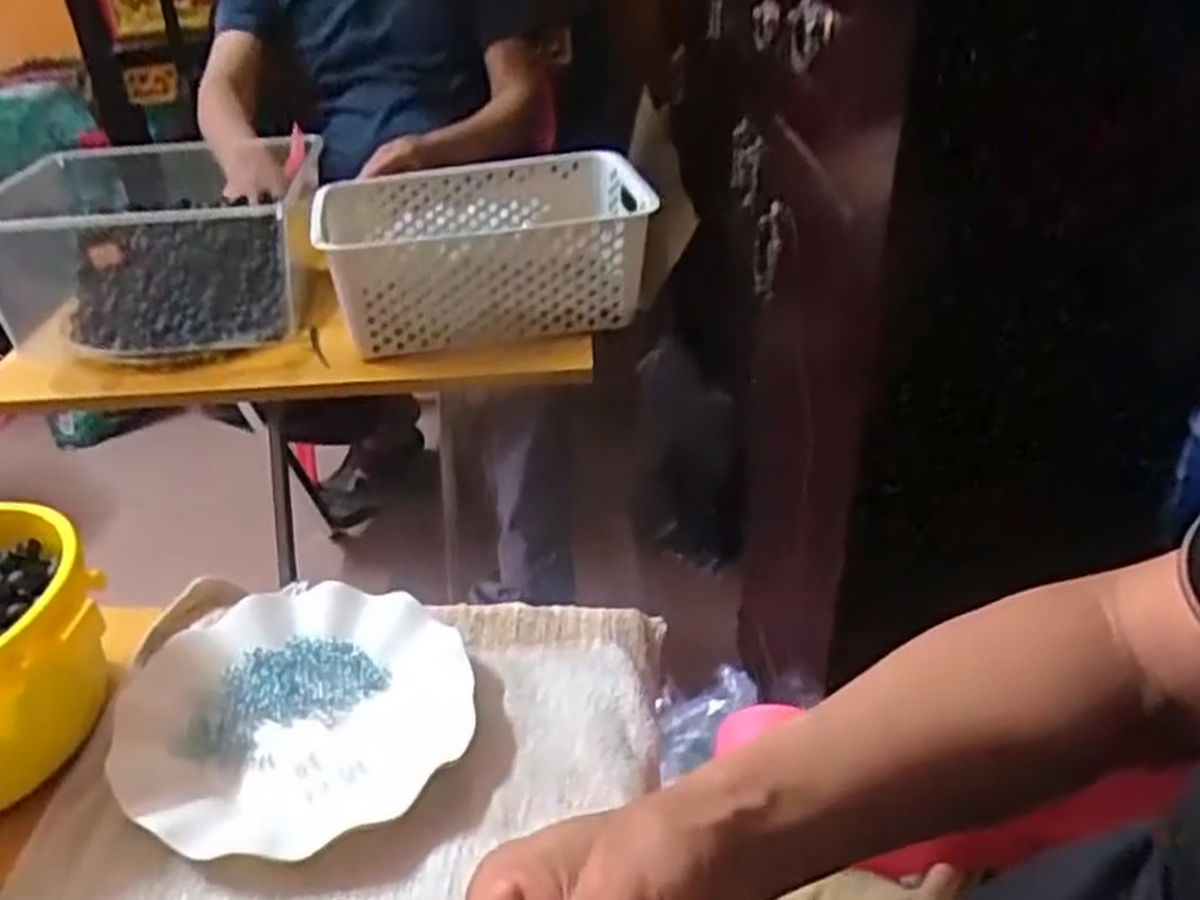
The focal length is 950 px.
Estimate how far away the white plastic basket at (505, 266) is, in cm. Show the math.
Endpoints: (311, 245), (658, 200)
Actual size ≈ 34.9 cm
Apparent size = √((658 - 311)² + (245 - 200)²) = 350 px
Distance = focal length · actual size / apparent size = 950 · 34.9 / 350 = 94.7 cm
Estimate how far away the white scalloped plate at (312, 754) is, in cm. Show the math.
Endpoints: (113, 721), (476, 721)
Actual size ≈ 19.5 cm
Apparent size = 476 - 113 = 363 px
Distance = focal length · actual size / apparent size = 950 · 19.5 / 363 = 51.0 cm
